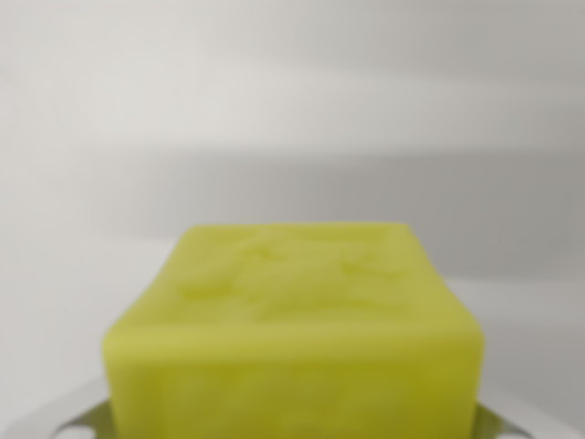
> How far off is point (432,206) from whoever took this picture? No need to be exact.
0.20 m
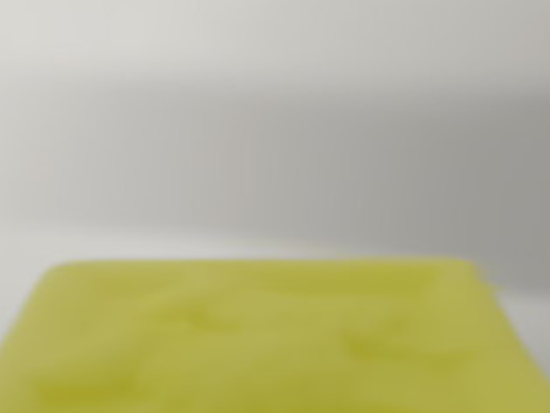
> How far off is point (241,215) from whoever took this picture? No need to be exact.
0.25 m
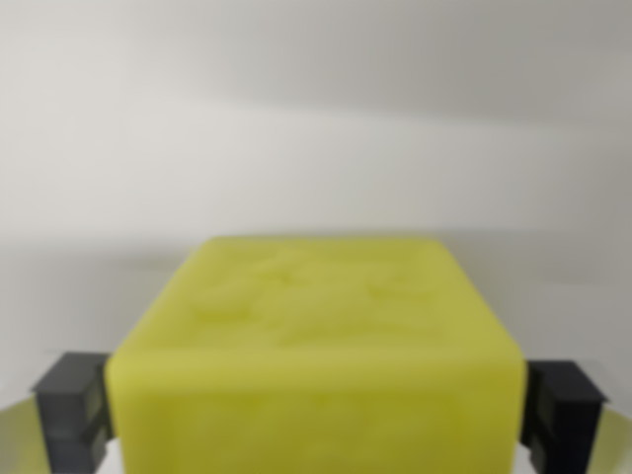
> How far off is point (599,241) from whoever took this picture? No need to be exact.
0.11 m
